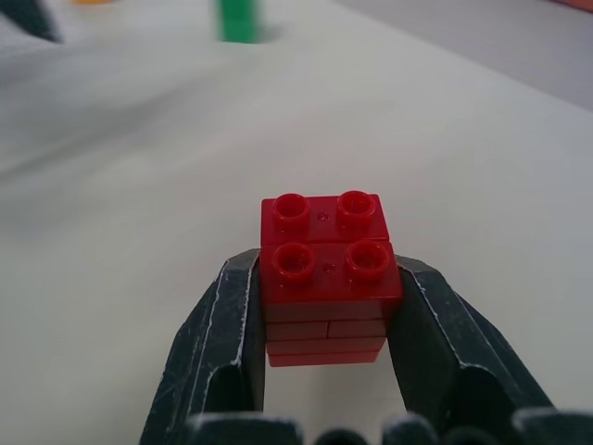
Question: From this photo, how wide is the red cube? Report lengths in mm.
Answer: 29 mm

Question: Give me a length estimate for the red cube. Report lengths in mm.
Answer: 44 mm

